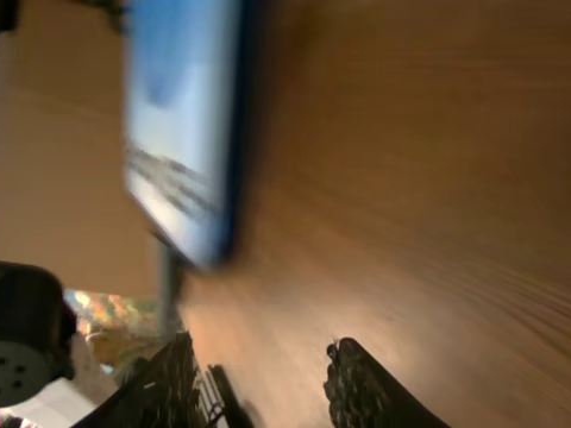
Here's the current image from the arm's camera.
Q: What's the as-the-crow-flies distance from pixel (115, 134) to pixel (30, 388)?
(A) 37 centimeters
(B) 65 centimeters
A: B
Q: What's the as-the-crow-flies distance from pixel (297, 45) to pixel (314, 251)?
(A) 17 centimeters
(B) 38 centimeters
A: B
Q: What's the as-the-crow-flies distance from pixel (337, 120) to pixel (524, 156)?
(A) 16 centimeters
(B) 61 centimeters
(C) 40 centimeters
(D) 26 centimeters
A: D
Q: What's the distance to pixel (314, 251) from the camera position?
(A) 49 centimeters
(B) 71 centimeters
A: A
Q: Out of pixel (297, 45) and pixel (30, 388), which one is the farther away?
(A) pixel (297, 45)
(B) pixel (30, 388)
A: A
